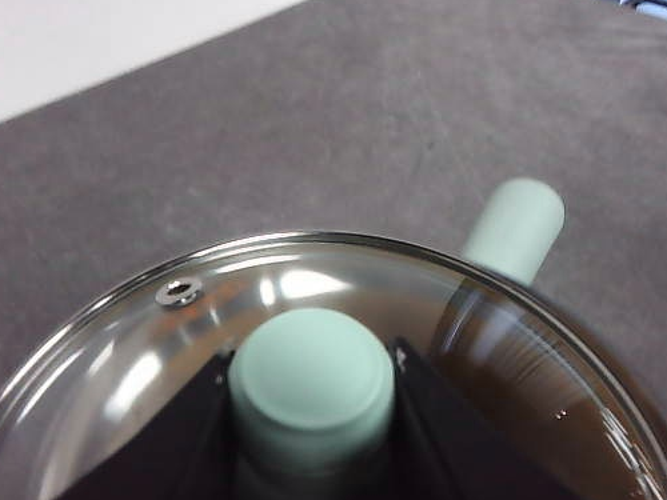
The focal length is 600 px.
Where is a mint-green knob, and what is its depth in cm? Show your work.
Pixel: (310, 376)
Opposite edges: (311, 308), (311, 475)
Size in pixels = 475 − 308 = 167 px
True size ≈ 3.0 cm
Depth = focal length × true size / size in pixels = 600 × 3.0 / 167 = 10.8 cm
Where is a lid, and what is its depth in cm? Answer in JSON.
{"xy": [123, 356], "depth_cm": 16.4}
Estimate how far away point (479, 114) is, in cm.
52.7
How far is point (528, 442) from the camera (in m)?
0.154
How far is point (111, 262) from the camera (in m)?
0.397
